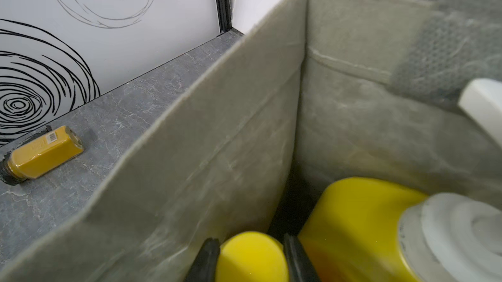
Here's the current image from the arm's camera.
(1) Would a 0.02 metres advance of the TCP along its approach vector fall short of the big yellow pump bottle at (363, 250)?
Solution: no
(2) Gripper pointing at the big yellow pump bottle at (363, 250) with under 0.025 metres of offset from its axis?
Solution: no
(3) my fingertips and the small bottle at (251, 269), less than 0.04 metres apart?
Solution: yes
